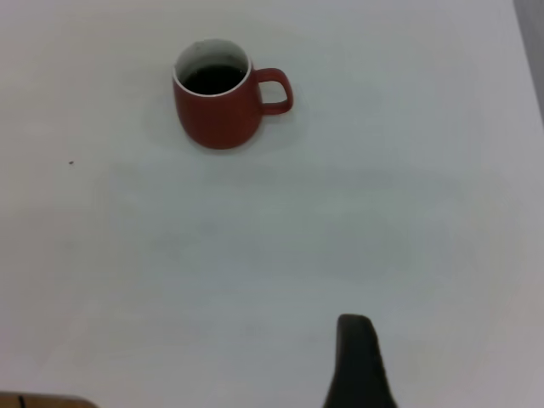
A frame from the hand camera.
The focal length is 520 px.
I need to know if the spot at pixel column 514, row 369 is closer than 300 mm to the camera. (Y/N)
N
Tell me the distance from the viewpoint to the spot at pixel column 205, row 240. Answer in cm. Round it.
52 cm
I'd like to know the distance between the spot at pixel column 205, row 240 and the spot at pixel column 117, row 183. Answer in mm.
122 mm
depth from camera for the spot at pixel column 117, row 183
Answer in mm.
561 mm
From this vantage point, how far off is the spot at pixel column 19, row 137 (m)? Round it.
0.60 m
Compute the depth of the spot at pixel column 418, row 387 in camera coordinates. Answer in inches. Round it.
18 in
